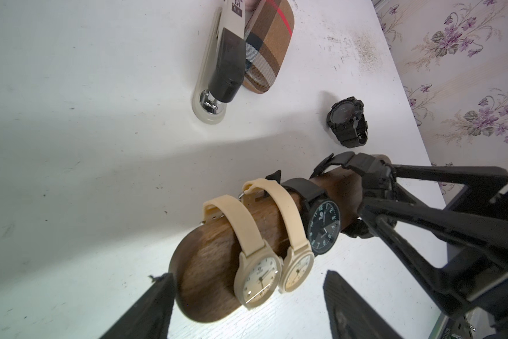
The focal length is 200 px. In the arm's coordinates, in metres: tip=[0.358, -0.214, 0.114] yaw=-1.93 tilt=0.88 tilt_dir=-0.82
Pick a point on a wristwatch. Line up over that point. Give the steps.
Wristwatch: pixel (258, 274)
Where the gripper would land: (238, 277)
Offset right in the image: about 0.011 m
Offset up in the image: about 0.001 m
Image right, in the arm's axes = (cos(yaw), sin(yaw)) = (cos(-1.93), sin(-1.93)) = (-0.352, -0.936)
Image up, in the arm's axes = (-sin(yaw), cos(yaw)) = (0.936, -0.352)
Move = offset right * image right + offset up * image up = 0.011 * (-0.352, -0.936) + 0.001 * (0.936, -0.352) = (-0.003, -0.011) m
Target = tip + move = (0.358, -0.214) + (-0.003, -0.011) = (0.355, -0.225) m
Length of the move = sqrt((-0.003)^2 + (-0.011)^2) = 0.011 m
Lined up to begin with (within 0.02 m)? 0.011 < 0.02, so yes
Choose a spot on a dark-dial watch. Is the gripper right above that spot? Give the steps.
Dark-dial watch: pixel (320, 215)
Where the gripper would land: (238, 277)
Offset right in the image: about 0.064 m
Offset up in the image: about 0.034 m
Image right, in the arm's axes = (cos(yaw), sin(yaw)) = (cos(-1.93), sin(-1.93)) = (-0.352, -0.936)
Image up, in the arm's axes = (-sin(yaw), cos(yaw)) = (0.936, -0.352)
Move = offset right * image right + offset up * image up = 0.064 * (-0.352, -0.936) + 0.034 * (0.936, -0.352) = (0.009, -0.072) m
Target = tip + move = (0.358, -0.214) + (0.009, -0.072) = (0.367, -0.286) m
Length of the move = sqrt(0.009^2 + (-0.072)^2) = 0.073 m
Lined up (within 0.02 m)? 0.073 >= 0.02, so no
